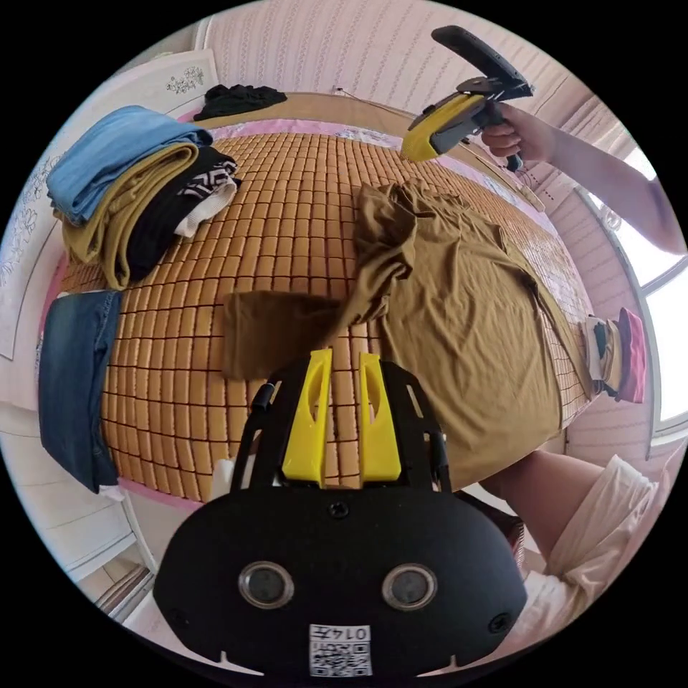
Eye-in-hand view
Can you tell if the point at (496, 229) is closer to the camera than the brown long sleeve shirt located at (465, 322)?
No

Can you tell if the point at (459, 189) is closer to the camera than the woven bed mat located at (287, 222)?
No

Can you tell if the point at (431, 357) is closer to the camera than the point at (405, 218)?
Yes

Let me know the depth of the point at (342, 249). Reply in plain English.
33.2 cm, roughly.

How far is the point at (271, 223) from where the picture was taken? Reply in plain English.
Around 31.9 cm.

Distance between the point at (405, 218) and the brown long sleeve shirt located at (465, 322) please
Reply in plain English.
24.7 cm or so.

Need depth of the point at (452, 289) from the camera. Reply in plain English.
Looks like 35.7 cm.

